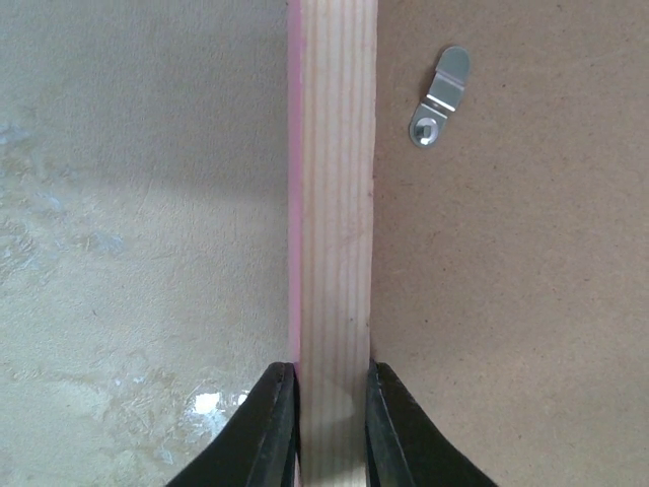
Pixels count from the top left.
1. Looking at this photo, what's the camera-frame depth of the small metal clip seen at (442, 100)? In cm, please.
15.9
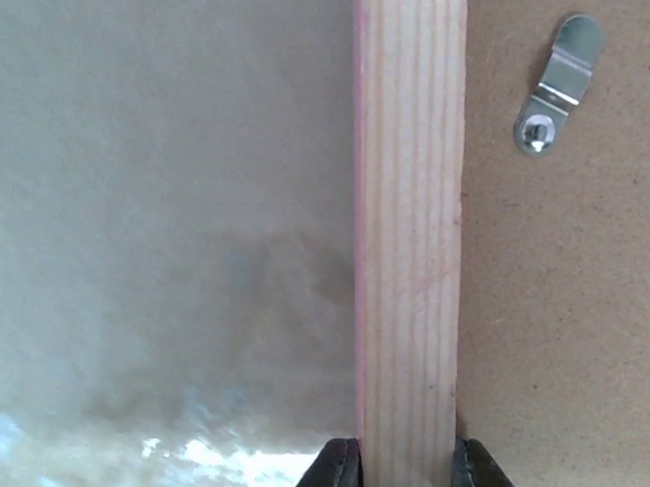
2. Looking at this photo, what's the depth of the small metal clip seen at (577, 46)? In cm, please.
10.0
